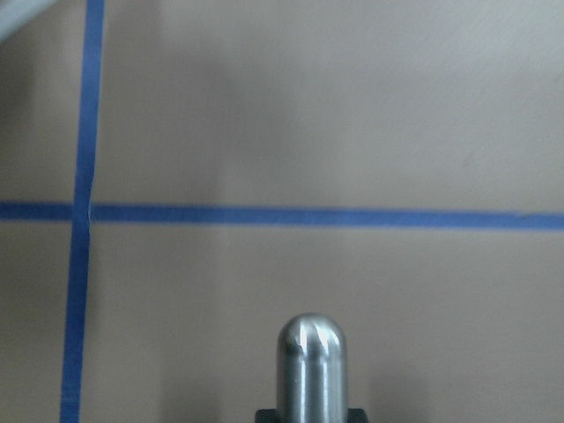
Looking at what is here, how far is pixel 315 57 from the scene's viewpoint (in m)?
0.23

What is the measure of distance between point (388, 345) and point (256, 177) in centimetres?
11.2

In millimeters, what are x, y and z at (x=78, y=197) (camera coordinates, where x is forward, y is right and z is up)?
(213, -106, 8)

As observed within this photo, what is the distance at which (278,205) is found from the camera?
0.22 m

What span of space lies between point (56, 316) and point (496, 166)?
245 mm

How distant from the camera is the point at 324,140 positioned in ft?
0.73

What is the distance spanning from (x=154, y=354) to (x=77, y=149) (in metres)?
0.11

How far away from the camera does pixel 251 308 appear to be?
21.2 centimetres

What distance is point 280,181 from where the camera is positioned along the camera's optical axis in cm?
21.9

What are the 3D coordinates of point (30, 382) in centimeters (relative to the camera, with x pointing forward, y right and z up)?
(20.4, -12.6, -8.5)

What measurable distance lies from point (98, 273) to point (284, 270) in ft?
0.31

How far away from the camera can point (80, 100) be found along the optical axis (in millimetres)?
218

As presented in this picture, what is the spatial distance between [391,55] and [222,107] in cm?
9.8

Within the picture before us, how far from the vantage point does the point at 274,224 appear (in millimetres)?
217

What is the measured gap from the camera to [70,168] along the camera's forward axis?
215 mm

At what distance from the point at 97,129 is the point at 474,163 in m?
0.20

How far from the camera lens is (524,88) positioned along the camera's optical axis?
229 millimetres

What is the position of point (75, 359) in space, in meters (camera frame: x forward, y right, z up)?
(0.206, -0.104, -0.073)
